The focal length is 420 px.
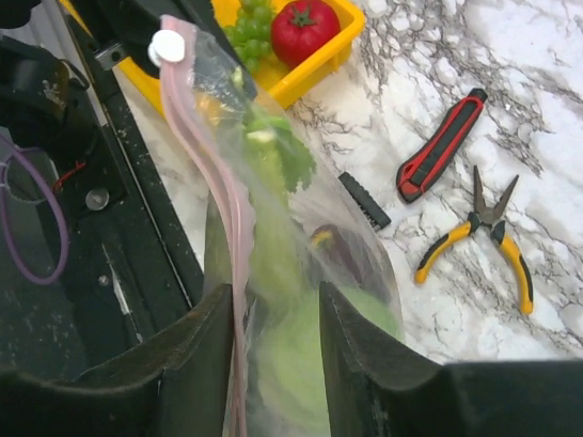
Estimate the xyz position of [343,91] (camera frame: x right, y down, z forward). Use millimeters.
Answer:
(63, -155, 519)

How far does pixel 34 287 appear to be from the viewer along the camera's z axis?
19.19 inches

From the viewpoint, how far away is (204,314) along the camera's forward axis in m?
0.11

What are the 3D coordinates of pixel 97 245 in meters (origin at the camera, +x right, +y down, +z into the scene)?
(-0.229, 0.032, 0.493)

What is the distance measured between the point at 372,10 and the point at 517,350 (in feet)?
1.46

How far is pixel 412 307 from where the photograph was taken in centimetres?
42.7

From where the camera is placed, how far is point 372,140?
493 millimetres

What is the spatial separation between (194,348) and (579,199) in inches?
19.07

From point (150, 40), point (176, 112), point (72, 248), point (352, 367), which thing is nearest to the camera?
point (352, 367)

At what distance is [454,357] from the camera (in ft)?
1.33

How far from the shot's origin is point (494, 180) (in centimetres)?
45.9

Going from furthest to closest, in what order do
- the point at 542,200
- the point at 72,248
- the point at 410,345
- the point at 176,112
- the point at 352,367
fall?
the point at 72,248 → the point at 542,200 → the point at 410,345 → the point at 176,112 → the point at 352,367

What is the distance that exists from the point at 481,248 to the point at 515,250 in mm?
32

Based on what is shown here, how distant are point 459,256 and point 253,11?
0.38 metres

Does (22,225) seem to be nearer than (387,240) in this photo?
No

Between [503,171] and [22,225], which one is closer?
[503,171]

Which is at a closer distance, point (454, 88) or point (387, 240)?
point (387, 240)

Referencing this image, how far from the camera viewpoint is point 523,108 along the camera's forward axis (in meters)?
0.48

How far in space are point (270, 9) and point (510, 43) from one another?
0.29 meters

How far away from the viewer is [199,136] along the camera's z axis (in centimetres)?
17.2

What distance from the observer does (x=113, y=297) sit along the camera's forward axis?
0.47 meters

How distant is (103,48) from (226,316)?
199mm

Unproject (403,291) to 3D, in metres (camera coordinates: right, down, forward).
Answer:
(0.116, 0.076, 0.433)
